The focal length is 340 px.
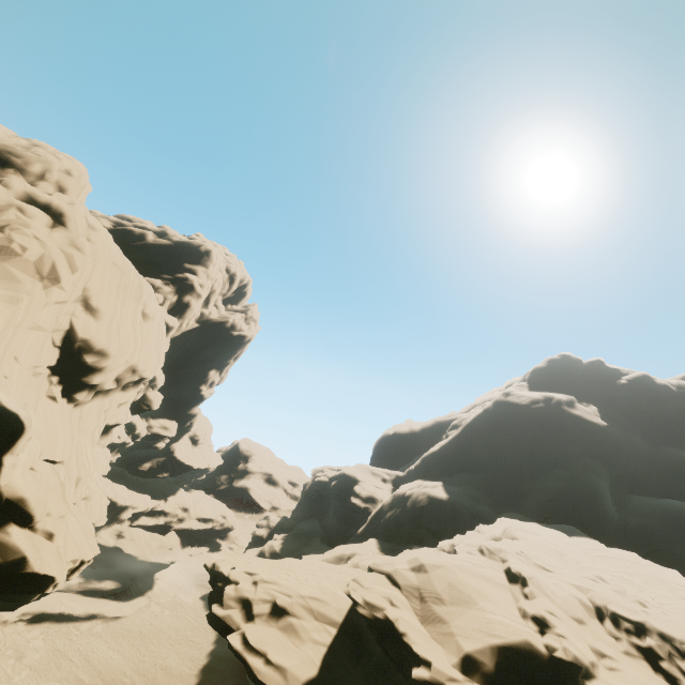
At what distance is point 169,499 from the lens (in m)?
55.9

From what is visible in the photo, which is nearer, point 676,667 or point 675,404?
point 676,667

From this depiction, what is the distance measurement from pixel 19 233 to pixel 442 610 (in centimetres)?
2889

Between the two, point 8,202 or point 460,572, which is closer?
point 460,572

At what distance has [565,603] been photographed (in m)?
15.2

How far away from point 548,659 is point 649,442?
48.7 metres

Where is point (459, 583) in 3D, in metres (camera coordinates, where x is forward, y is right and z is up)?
(15.91, 5.44, -11.21)

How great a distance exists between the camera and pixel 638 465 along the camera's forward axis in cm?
4316

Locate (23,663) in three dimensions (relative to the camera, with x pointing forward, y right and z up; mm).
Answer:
(27734, -25871, -25958)

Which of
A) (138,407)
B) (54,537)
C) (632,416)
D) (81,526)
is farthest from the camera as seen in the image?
(632,416)

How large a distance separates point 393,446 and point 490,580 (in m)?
60.4

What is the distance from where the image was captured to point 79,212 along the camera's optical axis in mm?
25438

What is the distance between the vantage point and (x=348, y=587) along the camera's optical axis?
15891 millimetres

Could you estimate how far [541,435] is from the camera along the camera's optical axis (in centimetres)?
4444

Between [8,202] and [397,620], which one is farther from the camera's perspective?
[8,202]

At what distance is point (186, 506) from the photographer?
58.1m

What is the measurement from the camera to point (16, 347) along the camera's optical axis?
1648 cm

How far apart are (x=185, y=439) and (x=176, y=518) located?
520 inches

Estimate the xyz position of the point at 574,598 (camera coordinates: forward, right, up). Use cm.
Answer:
(1570, 1062, -1175)

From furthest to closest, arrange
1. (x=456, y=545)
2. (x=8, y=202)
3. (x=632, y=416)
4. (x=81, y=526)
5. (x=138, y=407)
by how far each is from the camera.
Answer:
(x=632, y=416), (x=138, y=407), (x=456, y=545), (x=8, y=202), (x=81, y=526)

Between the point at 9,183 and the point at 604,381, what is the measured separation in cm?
7618

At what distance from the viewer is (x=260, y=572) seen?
18625mm

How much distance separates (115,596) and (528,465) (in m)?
50.8
